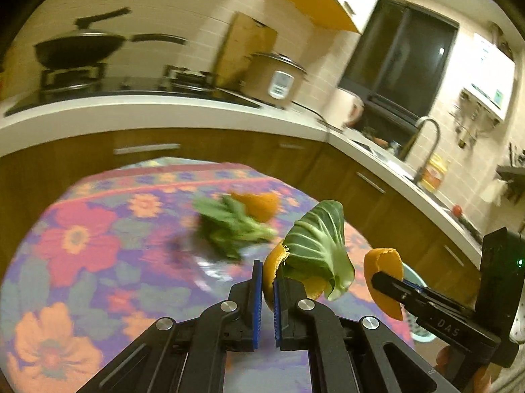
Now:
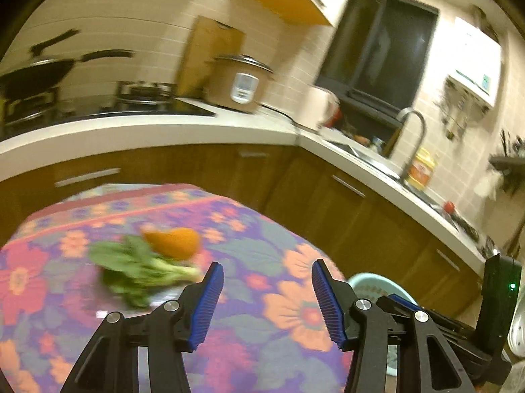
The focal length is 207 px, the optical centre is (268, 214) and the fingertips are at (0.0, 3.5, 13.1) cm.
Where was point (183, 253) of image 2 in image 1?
[267, 214]
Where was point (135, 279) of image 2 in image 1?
[233, 231]
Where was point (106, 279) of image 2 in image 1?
[204, 230]
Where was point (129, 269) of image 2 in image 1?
[230, 222]
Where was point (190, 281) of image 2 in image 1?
[267, 241]
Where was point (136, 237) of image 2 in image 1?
[229, 197]
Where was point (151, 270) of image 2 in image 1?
[245, 226]
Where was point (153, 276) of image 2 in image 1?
[245, 231]
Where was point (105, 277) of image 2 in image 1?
[203, 229]
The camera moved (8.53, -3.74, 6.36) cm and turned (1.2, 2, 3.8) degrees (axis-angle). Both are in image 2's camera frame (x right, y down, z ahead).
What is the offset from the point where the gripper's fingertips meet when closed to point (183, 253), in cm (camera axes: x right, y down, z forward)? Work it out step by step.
In image 1: (267, 214)
Lens distortion: too large to triangulate
Depth ~ 21.8 cm
Right of the camera ~ -9.6 cm
Down from the camera ~ 4.4 cm
Offset = (right, down, depth) - fingertips = (-9.6, 4.4, 21.8) - (0.0, 3.5, 13.1) = (-9.6, 0.9, 8.7) cm
Is that point where the fingertips would close? no
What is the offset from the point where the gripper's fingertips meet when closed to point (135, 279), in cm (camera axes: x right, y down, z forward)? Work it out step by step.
In image 1: (233, 231)
Lens distortion: too large to triangulate
Depth ~ 16.6 cm
Right of the camera ~ -13.2 cm
Down from the camera ~ 6.5 cm
Offset = (right, down, depth) - fingertips = (-13.2, 6.5, 16.6) - (0.0, 3.5, 13.1) = (-13.2, 3.0, 3.5) cm
Is that point where the fingertips would close? no
